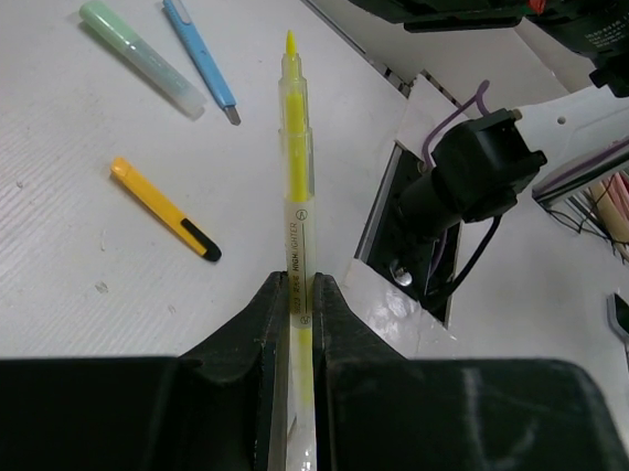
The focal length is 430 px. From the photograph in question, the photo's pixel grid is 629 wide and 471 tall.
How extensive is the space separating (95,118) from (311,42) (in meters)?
0.312

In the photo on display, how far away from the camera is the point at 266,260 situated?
1.168ft

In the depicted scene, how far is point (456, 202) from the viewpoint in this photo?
402mm

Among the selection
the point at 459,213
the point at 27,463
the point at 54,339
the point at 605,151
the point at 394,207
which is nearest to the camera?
the point at 27,463

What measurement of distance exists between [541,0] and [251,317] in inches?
4.77

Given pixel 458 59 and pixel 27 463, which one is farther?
pixel 458 59

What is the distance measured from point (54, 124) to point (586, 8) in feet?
1.058

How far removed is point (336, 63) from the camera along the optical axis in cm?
55.3

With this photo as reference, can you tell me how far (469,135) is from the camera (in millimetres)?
379

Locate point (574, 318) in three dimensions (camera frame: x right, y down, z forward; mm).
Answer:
(378, 120, 617)

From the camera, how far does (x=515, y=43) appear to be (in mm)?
620

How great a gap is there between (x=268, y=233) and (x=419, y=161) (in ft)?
0.892

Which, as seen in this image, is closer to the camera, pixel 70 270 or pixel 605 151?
pixel 70 270

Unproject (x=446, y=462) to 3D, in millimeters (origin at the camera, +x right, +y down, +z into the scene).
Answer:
(9, 16, 29)

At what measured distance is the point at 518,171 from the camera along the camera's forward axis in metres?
0.365

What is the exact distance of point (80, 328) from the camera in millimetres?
259

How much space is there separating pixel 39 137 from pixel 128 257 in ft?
0.337

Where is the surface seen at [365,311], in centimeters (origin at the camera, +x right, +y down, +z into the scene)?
(4.7, 6.9, 39.1)

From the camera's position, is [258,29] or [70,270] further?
[258,29]

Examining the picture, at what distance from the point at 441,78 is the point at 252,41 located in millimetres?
340

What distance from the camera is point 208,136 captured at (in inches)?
14.94

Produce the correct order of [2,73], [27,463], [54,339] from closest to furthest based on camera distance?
1. [27,463]
2. [54,339]
3. [2,73]

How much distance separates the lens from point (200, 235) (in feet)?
1.059
